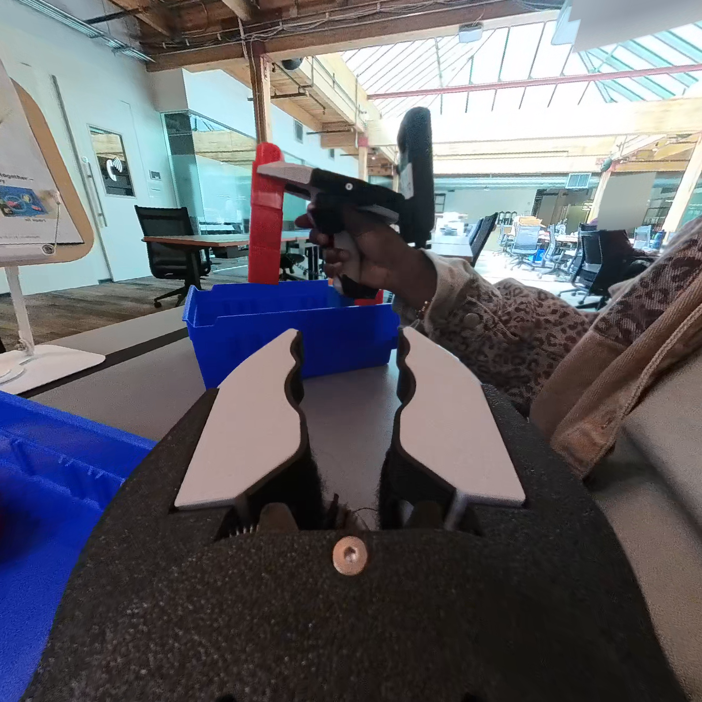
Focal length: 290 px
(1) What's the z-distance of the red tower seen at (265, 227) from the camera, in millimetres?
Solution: Looks like 305 mm.
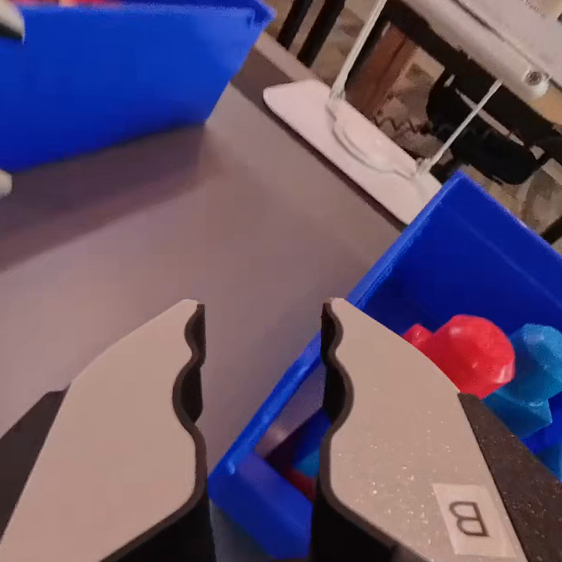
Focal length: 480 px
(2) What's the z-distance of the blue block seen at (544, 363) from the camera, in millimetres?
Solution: Looks like 181 mm.
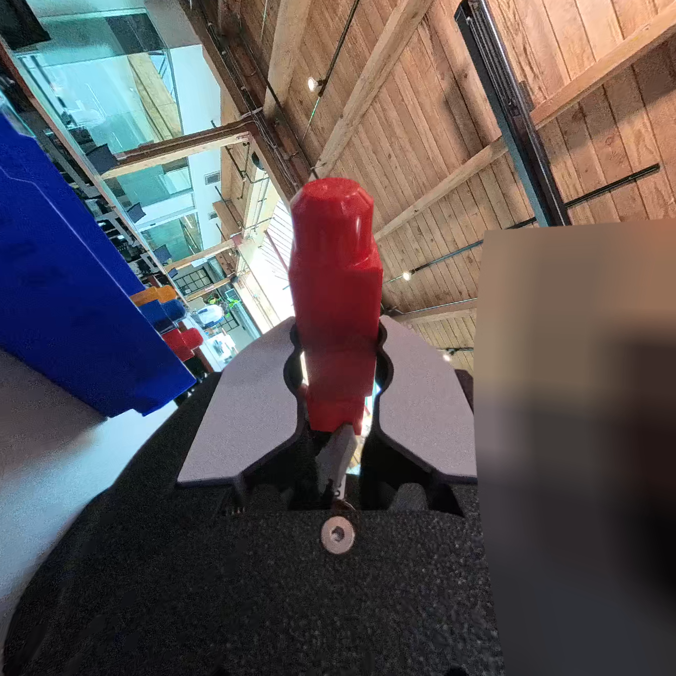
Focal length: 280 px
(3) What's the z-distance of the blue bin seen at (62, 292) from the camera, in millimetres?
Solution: Looks like 240 mm.
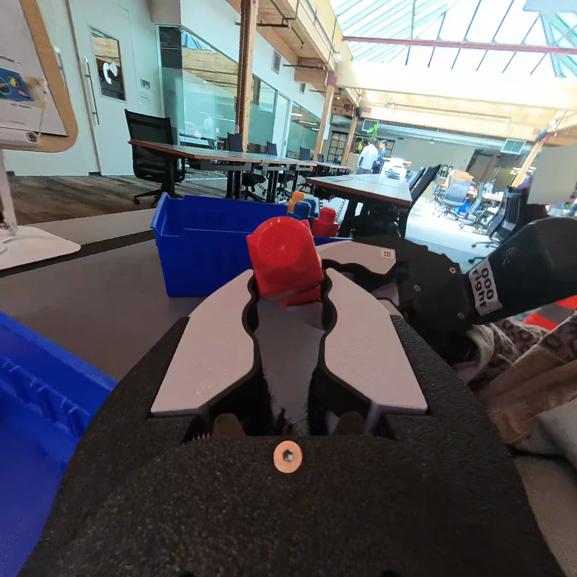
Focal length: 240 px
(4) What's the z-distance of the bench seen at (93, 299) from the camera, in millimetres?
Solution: Looks like 306 mm.
